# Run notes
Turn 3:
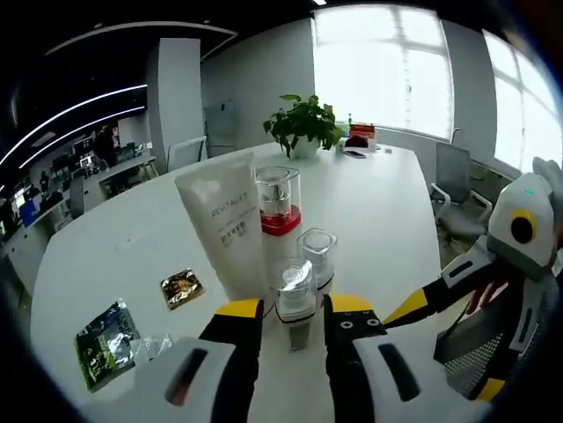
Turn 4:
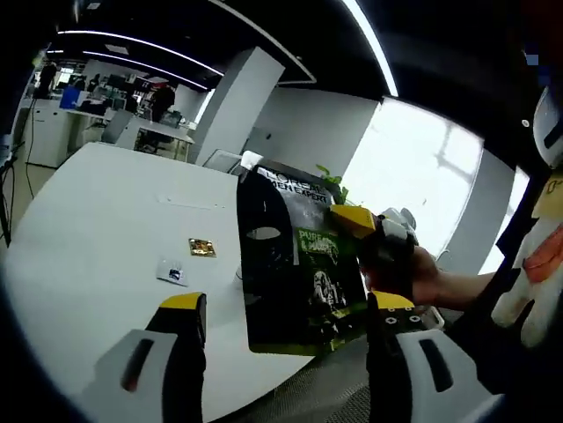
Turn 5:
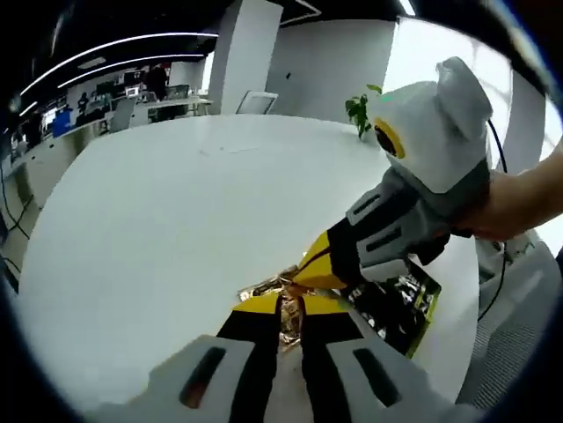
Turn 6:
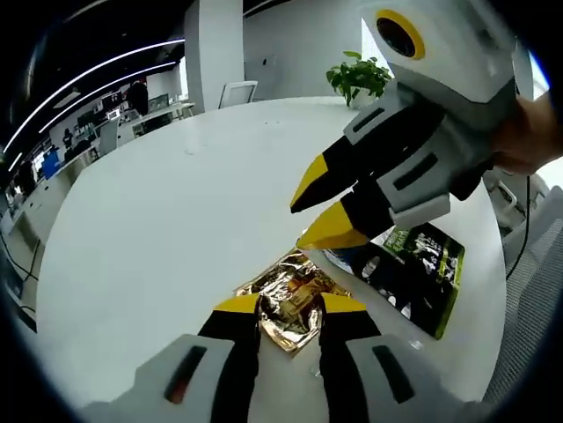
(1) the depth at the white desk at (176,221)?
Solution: Close to 7.4 inches.
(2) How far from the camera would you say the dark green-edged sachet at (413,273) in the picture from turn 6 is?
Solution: Looks like 5.0 inches.
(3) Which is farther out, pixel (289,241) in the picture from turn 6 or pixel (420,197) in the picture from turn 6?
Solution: My answer is pixel (289,241) in the picture from turn 6.
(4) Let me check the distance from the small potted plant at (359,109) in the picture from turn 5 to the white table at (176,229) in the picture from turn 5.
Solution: ~39.7 inches
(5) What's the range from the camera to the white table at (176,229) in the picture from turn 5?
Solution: About 7.4 inches.
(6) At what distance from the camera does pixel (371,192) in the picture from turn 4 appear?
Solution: Depth: 93.8 inches.
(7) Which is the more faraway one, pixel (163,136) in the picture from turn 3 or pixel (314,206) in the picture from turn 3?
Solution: Pixel (163,136) in the picture from turn 3 sits farther back.
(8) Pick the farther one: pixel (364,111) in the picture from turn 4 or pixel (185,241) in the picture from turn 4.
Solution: Pixel (364,111) in the picture from turn 4 is further.
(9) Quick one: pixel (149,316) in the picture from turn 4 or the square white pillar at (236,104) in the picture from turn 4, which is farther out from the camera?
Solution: The square white pillar at (236,104) in the picture from turn 4.
